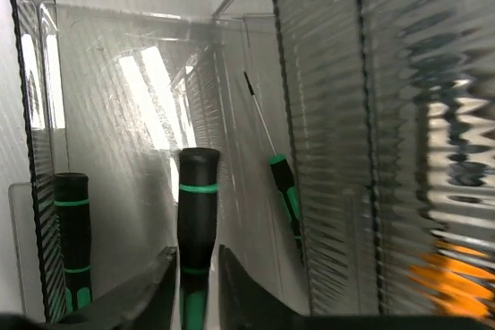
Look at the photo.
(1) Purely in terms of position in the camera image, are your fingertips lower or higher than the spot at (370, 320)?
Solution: higher
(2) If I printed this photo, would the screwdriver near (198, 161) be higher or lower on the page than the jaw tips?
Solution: higher
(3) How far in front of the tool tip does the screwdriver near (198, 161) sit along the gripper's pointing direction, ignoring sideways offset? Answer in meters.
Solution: about 0.012 meters
